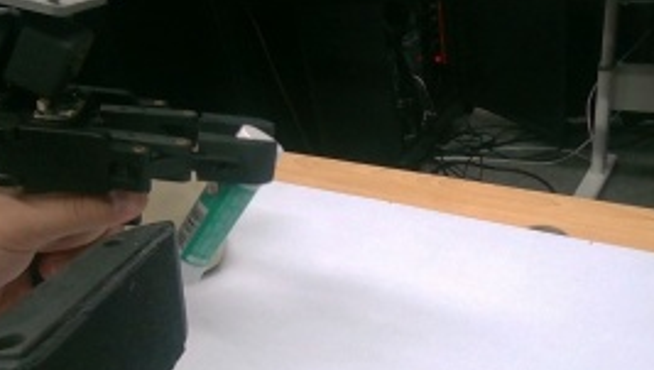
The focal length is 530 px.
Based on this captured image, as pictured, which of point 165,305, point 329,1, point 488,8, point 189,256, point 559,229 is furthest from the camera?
point 488,8

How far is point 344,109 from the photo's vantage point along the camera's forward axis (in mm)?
1816

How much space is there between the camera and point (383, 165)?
186.2 centimetres

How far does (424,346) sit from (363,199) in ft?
0.738

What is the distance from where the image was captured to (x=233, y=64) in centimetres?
152.7

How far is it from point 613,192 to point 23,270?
5.574 feet

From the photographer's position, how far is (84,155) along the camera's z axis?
0.242 meters

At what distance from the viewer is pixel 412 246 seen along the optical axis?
47.3 centimetres

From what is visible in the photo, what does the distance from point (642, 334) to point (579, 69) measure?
1.589 m

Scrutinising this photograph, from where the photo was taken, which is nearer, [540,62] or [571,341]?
[571,341]

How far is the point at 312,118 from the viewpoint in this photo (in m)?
1.867

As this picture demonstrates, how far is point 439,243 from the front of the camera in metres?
0.471

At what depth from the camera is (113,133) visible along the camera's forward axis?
0.258 meters

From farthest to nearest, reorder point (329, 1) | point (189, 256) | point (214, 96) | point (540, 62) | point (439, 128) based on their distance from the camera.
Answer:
point (439, 128), point (540, 62), point (214, 96), point (329, 1), point (189, 256)

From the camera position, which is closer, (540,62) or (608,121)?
(608,121)

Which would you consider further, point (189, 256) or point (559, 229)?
point (559, 229)

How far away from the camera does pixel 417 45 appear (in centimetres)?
198.1

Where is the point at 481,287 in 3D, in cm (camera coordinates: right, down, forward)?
(12.2, 8.1, 40.7)

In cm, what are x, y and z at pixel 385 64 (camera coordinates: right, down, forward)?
(18.7, -37.4, 167.2)

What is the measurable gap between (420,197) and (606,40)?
1218 millimetres

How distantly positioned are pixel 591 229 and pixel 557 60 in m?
1.378

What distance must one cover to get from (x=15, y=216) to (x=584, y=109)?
182.5 cm

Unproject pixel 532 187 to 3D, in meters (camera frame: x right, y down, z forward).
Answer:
(0.694, 0.008, 1.743)
